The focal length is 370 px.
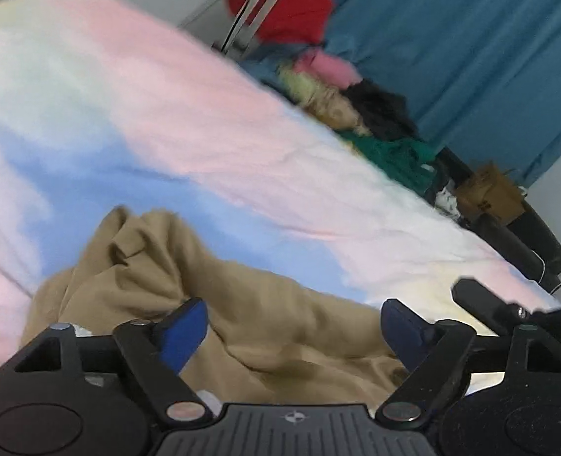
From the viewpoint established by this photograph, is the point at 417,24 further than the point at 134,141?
Yes

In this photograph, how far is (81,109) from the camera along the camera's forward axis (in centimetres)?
28.3

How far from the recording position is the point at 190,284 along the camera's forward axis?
0.572ft

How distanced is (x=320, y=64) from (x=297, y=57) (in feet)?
0.30

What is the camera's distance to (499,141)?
5.267 ft

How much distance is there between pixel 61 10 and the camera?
34.9 centimetres

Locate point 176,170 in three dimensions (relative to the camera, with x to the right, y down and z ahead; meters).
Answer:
(-0.091, -0.050, 0.311)

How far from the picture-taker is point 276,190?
0.38m

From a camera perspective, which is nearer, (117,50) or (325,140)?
(117,50)

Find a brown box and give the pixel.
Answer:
[490,193]

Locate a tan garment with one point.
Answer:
[213,292]

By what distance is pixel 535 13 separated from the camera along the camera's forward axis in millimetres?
1187

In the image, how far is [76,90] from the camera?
293mm

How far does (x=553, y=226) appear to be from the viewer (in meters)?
1.71

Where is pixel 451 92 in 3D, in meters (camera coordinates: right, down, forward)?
(0.800, -0.635, 1.516)

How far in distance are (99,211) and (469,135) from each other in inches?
70.46

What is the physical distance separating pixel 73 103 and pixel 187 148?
12.0 centimetres

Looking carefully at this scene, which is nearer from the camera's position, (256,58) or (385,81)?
(256,58)

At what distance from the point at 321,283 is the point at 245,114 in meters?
0.24
